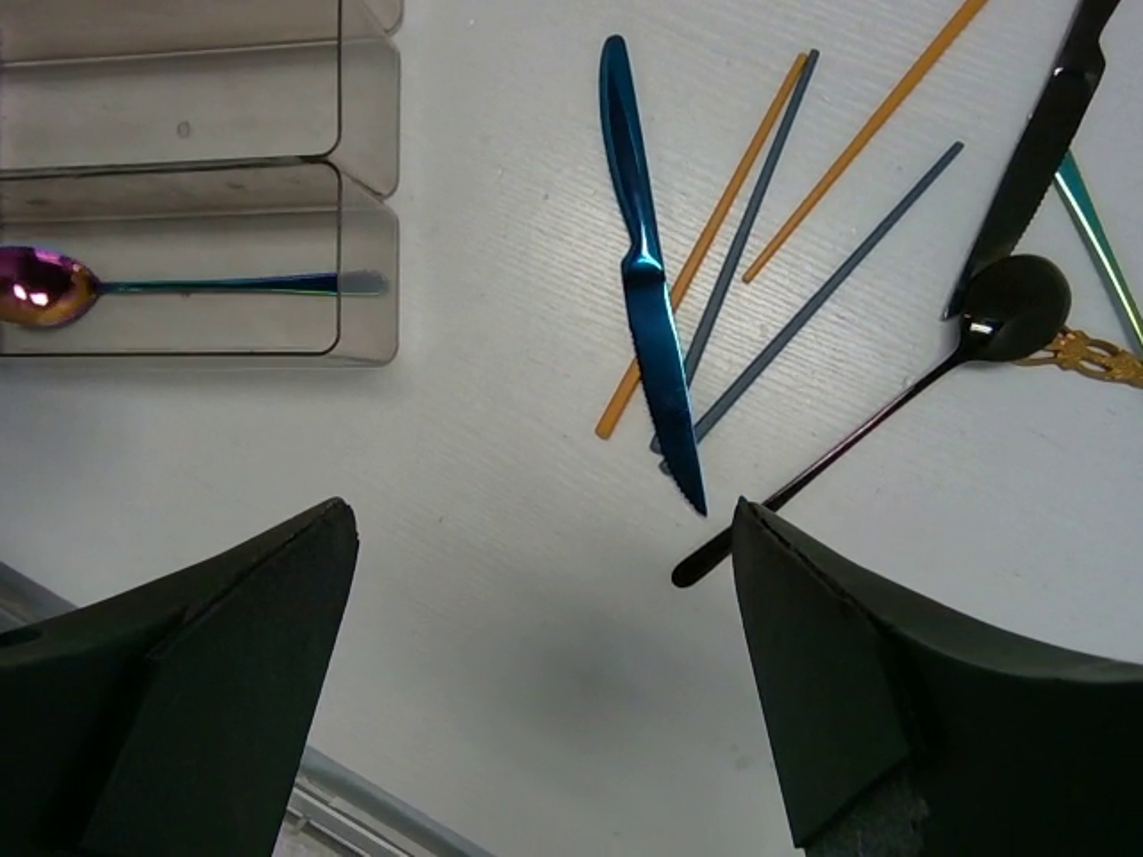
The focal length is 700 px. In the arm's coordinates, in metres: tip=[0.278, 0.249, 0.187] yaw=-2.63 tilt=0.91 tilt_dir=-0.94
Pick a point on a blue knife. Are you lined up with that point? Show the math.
Blue knife: pixel (645, 272)
Going straight down, the gripper lands at: (618, 482)
Gap right in the picture ≈ 0.013 m
Gap up in the picture ≈ 0.094 m
Picture right, in the arm's axes = (cos(yaw), sin(yaw)) = (cos(-2.63), sin(-2.63)) = (-0.872, -0.490)
Picture up, in the arm's axes = (-sin(yaw), cos(yaw)) = (0.490, -0.872)
Move = gap right × picture right + gap up × picture up = 0.013 × (-0.872, -0.490) + 0.094 × (0.490, -0.872) = (0.035, -0.088) m
New position = tip + move = (0.278, 0.249) + (0.035, -0.088) = (0.313, 0.161) m
Length of the move = √(0.035² + (-0.088)²) = 0.095 m
Lined up (within 0.02 m)? 0.095 ≥ 0.02, so no
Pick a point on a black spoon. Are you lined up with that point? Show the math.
Black spoon: pixel (1018, 302)
Going straight down, the gripper lands at: (618, 482)
Gap right in the picture ≈ 0.169 m
Gap up in the picture ≈ 0.076 m
Picture right, in the arm's axes = (cos(yaw), sin(yaw)) = (cos(-2.63), sin(-2.63)) = (-0.872, -0.490)
Picture up, in the arm's axes = (-sin(yaw), cos(yaw)) = (0.490, -0.872)
Move = gap right × picture right + gap up × picture up = 0.169 × (-0.872, -0.490) + 0.076 × (0.490, -0.872) = (-0.110, -0.149) m
New position = tip + move = (0.278, 0.249) + (-0.110, -0.149) = (0.168, 0.100) m
Length of the move = √((-0.110)² + (-0.149)²) = 0.185 m
Lined up (within 0.02 m)? 0.185 ≥ 0.02, so no
